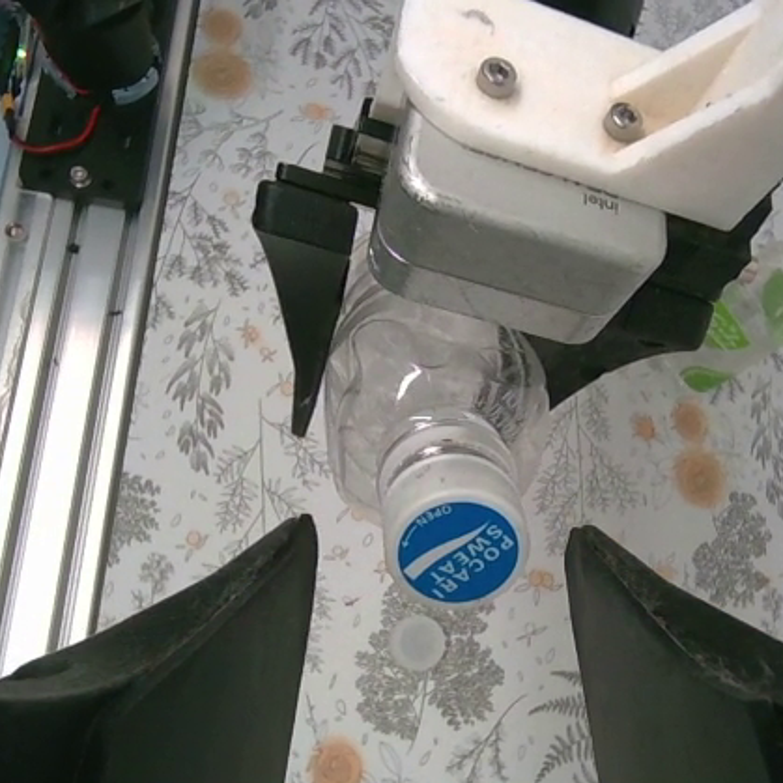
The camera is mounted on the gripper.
Cutting a taut straight cable from the camera to each object, which object, the blue cap at 455,529 or the pale cap at 417,645, gets the shorter cable? the blue cap
Towing the blue cap at 455,529 and the pale cap at 417,645 away from the lens together, is the pale cap at 417,645 the trailing one? no
